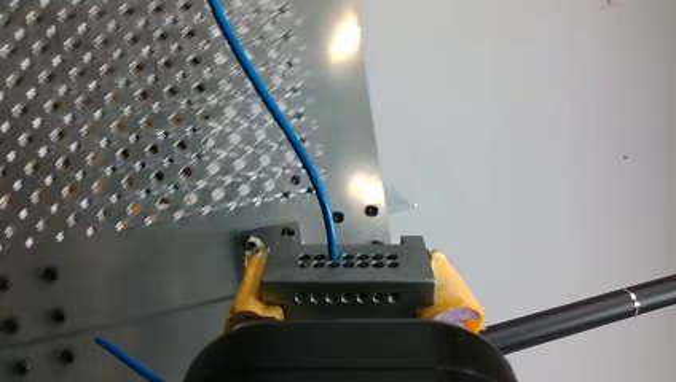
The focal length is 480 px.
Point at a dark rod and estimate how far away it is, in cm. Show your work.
Position in the image: (592, 312)
Endpoints: (578, 302), (586, 329)
Apparent size = sqrt((586 - 578)**2 + (329 - 302)**2) = 28 px
Real size ~ 2.7 cm
Distance from the camera = focal length * real size / apparent size = 480 * 2.7 / 28 = 46.3 cm
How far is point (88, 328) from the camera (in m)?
0.348
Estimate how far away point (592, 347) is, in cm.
106.2
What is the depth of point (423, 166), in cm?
107.0
